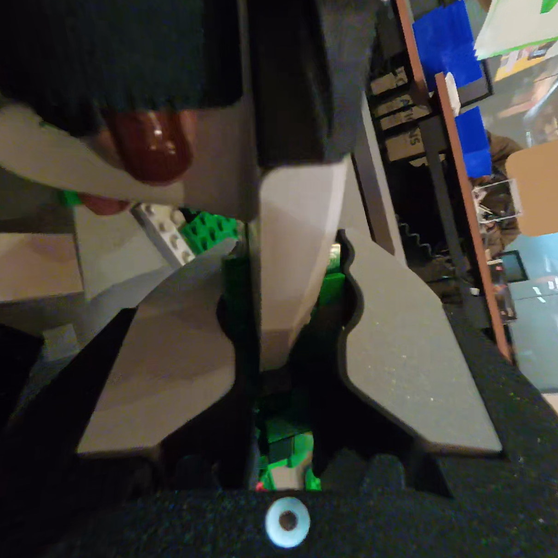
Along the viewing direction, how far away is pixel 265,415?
around 100 mm
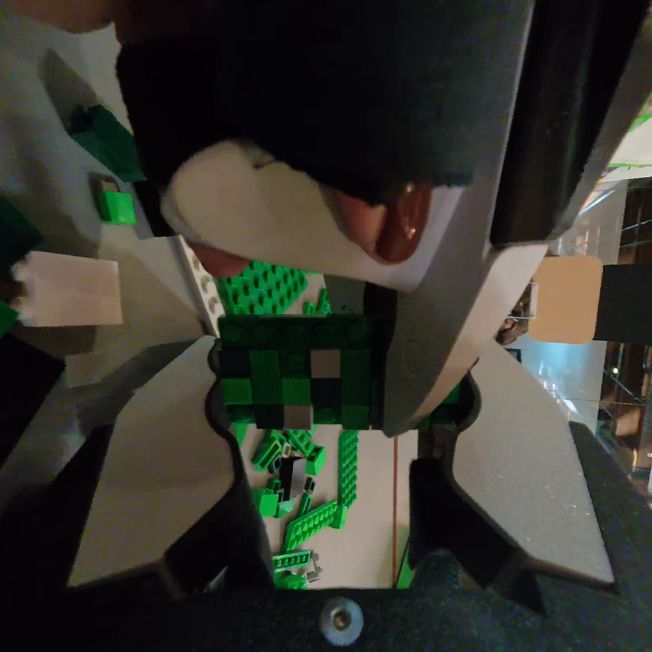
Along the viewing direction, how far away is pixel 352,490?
around 286 mm
